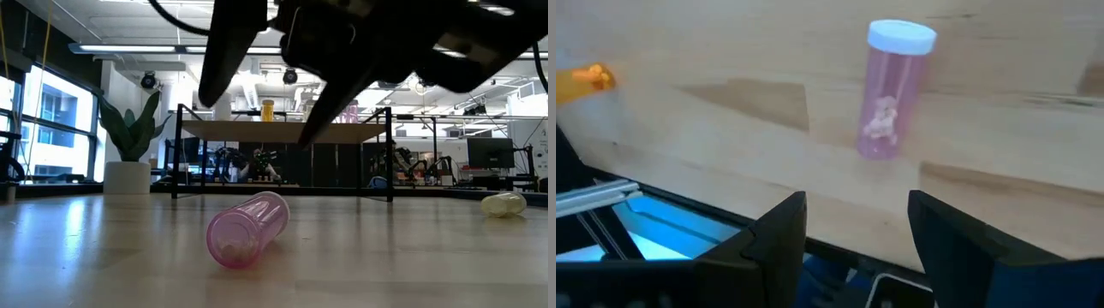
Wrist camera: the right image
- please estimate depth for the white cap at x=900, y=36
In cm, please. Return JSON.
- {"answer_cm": 10.5}
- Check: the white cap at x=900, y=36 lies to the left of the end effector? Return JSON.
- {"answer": false}
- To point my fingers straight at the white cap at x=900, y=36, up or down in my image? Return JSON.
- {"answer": "up"}
